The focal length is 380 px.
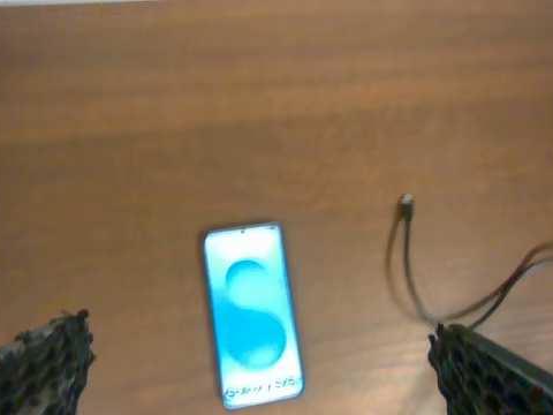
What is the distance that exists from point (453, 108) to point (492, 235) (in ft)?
0.489

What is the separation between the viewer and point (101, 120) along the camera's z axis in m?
0.369

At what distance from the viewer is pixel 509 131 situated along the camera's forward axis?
1.430 ft

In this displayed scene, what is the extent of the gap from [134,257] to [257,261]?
11.6 cm

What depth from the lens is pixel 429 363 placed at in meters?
0.372

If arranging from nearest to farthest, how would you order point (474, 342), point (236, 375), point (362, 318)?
point (474, 342) < point (236, 375) < point (362, 318)

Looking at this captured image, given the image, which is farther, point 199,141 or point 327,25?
point 327,25

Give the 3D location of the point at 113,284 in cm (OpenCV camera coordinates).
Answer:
(-15.1, 7.1, 34.3)

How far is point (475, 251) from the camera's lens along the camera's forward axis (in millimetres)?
401

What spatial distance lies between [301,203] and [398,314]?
0.485 feet

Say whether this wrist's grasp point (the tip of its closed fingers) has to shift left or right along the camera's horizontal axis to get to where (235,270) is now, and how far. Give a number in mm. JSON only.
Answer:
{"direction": "left", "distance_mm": 36}

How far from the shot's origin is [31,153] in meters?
0.354

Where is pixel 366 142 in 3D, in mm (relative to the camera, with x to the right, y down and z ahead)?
(98, -70, 407)

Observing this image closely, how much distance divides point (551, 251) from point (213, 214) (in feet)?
1.217

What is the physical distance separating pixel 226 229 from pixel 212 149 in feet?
0.276

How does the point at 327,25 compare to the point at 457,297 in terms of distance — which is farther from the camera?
the point at 327,25

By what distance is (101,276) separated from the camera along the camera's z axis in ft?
1.124

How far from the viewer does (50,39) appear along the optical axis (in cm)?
37.7

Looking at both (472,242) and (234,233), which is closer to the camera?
(234,233)

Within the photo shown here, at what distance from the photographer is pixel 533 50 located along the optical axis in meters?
0.463

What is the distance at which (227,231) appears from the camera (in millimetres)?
364

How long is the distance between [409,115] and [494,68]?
133mm

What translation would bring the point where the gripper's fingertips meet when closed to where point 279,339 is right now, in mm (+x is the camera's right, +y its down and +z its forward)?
(5, 89, 254)

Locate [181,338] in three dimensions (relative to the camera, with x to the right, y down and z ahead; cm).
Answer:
(-8.8, 12.1, 34.3)

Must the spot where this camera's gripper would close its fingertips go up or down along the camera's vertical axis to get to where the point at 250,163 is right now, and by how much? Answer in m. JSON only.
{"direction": "up", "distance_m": 0.080}

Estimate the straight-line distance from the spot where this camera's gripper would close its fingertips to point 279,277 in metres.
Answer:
0.265

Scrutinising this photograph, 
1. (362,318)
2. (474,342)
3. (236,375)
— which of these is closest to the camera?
(474,342)
